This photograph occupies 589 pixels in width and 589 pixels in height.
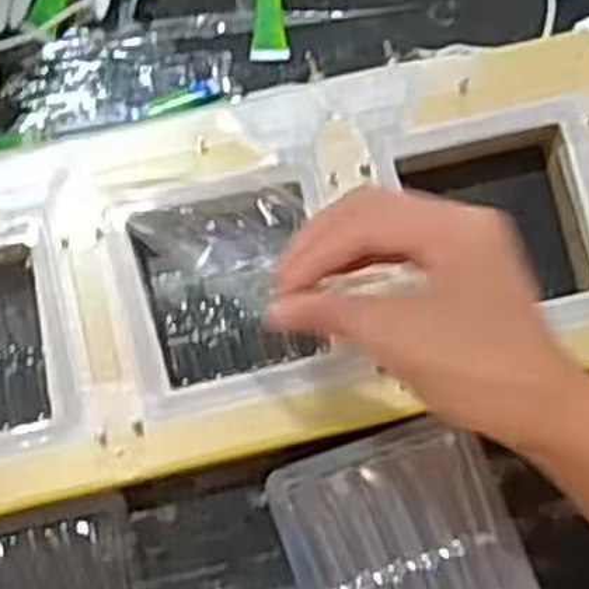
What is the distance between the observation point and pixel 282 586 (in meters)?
0.516

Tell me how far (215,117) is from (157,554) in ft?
0.709

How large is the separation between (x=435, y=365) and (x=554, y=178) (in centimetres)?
19.9

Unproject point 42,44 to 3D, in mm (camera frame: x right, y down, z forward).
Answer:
(-137, -136, 553)

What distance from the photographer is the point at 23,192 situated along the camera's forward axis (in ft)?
1.639

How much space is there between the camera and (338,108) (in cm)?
52.4

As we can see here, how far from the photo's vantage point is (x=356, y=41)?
1.860 ft

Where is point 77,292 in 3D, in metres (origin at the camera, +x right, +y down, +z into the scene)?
(-0.104, -0.001, 0.498)

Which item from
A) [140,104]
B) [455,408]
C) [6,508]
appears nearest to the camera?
[455,408]

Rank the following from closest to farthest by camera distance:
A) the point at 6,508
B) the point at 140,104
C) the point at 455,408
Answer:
the point at 455,408 < the point at 6,508 < the point at 140,104

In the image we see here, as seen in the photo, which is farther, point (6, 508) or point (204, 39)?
point (204, 39)

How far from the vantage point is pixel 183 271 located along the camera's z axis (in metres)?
0.506

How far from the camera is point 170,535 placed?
0.519 meters

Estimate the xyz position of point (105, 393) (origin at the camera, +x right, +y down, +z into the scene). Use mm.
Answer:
(-88, 46, 490)

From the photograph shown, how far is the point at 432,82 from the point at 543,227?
102 mm

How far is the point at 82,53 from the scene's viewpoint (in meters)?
0.556

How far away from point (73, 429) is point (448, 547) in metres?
0.185

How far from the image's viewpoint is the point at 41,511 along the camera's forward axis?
1.642ft

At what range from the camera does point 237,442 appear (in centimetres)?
49.2

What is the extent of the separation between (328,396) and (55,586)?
0.521 ft

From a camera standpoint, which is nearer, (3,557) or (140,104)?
(3,557)

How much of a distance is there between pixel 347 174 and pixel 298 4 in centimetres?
11.5

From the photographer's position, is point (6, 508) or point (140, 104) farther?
point (140, 104)
